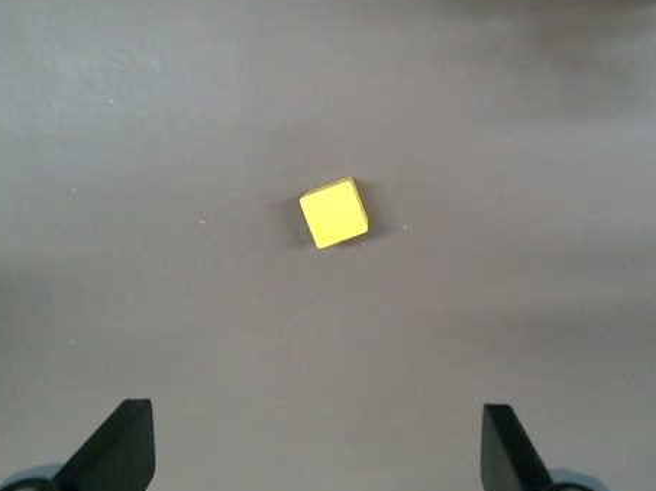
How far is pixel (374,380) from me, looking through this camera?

Looks like 0.582 m.

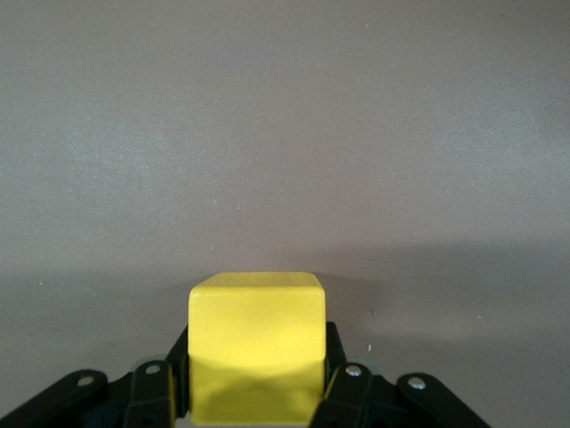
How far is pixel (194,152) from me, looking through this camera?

Looks like 0.170 m.

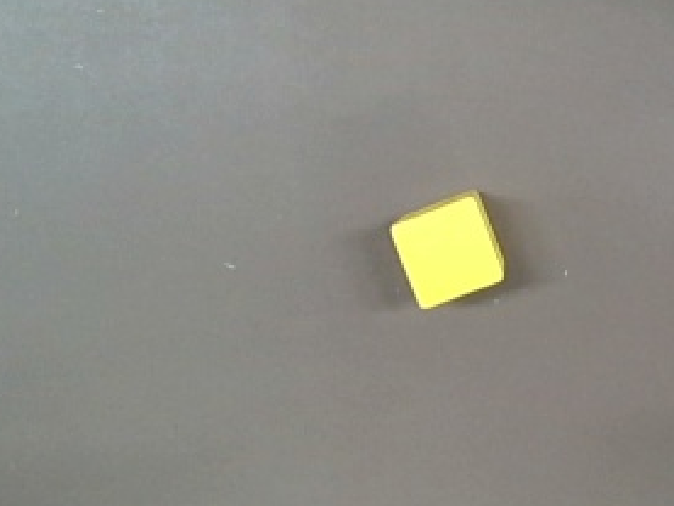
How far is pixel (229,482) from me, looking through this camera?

Looks like 0.601 m.

